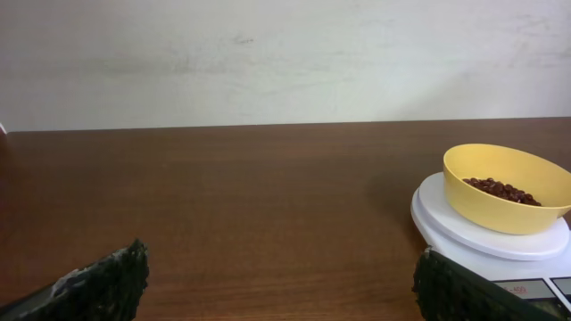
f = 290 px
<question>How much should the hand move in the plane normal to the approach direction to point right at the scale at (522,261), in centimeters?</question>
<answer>22.5 cm right, then 13.3 cm down</answer>
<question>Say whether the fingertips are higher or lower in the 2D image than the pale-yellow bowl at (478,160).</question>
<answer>lower</answer>
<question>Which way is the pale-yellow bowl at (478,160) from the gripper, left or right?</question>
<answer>right</answer>
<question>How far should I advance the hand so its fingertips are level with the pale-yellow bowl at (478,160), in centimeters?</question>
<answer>24.5 cm</answer>
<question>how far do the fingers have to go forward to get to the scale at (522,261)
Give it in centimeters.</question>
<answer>13.2 cm</answer>
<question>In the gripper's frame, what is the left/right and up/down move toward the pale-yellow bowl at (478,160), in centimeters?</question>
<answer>23.5 cm right, then 8.2 cm down</answer>
